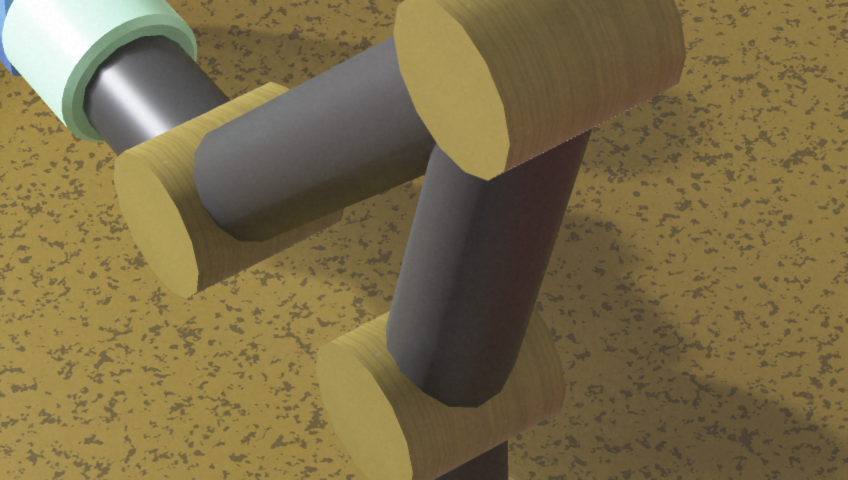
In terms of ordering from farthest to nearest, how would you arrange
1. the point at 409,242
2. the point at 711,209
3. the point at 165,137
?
the point at 711,209 → the point at 165,137 → the point at 409,242

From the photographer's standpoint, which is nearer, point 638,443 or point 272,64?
point 638,443

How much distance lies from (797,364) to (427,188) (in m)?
0.323

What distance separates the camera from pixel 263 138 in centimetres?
126.3

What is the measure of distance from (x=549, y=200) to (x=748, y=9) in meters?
0.479

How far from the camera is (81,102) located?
139.8 cm

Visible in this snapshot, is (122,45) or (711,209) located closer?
(122,45)

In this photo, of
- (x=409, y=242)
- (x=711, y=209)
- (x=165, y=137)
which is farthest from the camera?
(x=711, y=209)

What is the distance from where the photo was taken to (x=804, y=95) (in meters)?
1.551

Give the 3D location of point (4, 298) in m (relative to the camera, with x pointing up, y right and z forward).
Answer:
(-0.024, -0.174, 1.476)

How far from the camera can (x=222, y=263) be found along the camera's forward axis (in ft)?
4.416

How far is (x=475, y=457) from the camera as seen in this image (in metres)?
1.274

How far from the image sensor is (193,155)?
1.341m

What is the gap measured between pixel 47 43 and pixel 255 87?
0.183 meters

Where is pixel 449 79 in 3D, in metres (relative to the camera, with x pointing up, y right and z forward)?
(0.049, 0.008, 1.079)

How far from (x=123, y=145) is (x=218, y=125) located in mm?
49

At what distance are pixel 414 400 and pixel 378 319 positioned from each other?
0.129 feet

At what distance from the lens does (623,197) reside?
1509mm

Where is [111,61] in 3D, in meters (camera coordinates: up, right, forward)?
(0.070, -0.122, 1.389)

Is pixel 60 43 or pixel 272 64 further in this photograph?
pixel 272 64

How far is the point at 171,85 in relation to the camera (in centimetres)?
137.6

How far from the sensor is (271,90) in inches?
53.90

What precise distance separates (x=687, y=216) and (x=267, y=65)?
20.7 cm
